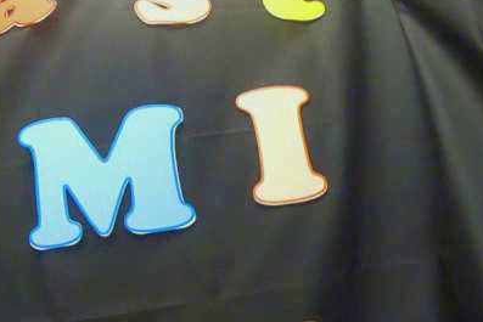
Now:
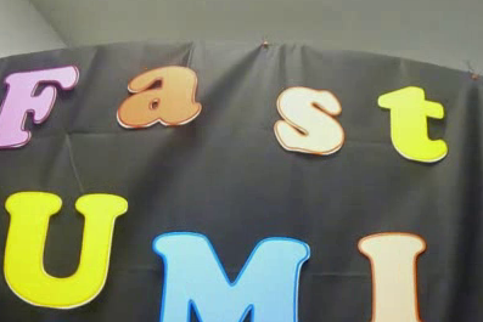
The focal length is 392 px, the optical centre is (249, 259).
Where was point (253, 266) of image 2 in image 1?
[124, 138]
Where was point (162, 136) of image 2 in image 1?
[19, 38]
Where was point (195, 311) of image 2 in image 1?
[71, 196]
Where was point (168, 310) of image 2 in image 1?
[44, 201]
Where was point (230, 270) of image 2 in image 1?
[101, 146]
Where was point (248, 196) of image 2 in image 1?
[113, 74]
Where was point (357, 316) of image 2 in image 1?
[244, 174]
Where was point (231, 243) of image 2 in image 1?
[99, 120]
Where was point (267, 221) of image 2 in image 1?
[134, 94]
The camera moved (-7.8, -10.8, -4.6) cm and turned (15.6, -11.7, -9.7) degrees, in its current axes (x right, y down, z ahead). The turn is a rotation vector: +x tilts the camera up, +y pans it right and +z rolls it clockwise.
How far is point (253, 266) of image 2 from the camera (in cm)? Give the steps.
Same point in image 1: (124, 138)
Lens distortion: too large to triangulate
Depth by eye ≈ 88.8 cm
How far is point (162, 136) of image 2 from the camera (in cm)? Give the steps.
Same point in image 1: (19, 38)
Lens distortion: too large to triangulate
Depth by eye ≈ 95.8 cm
